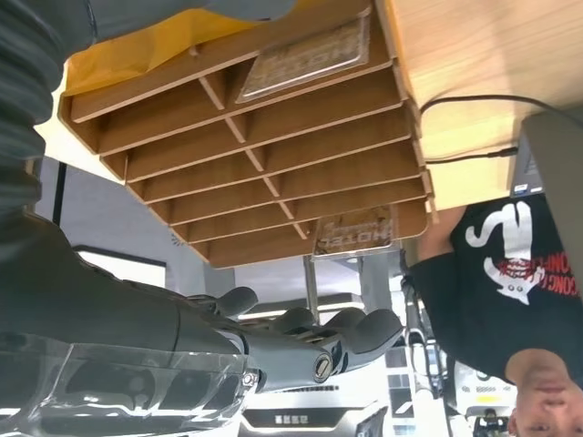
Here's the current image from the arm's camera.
the surface at (541, 394) distance to camera - 77.0 centimetres
the surface at (240, 115) depth estimate - 24.6 centimetres
the surface at (293, 99) camera depth - 24.0 centimetres
distance camera to the surface at (385, 238) - 25.4 centimetres
closer to camera (the surface at (311, 242) vs the surface at (377, 165)) - the surface at (377, 165)
the surface at (288, 162) camera distance - 26.0 centimetres
